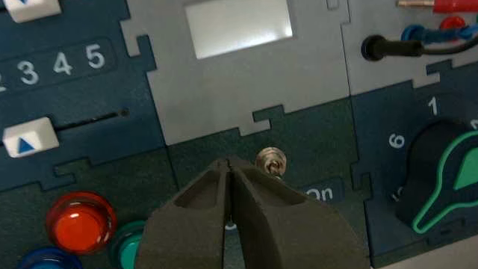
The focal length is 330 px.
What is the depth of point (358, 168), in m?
0.180
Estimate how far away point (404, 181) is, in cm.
18.7
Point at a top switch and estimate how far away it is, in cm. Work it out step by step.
Pixel: (271, 158)
Edges: (258, 154), (286, 167)
Apparent span = √((286 - 258)² + (167 - 154)²) = 31 px
True span ≈ 1.7 cm
Distance from the camera = focal length · true span / apparent span = 330 · 1.7 / 31 = 18.1 cm
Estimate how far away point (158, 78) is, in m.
0.153
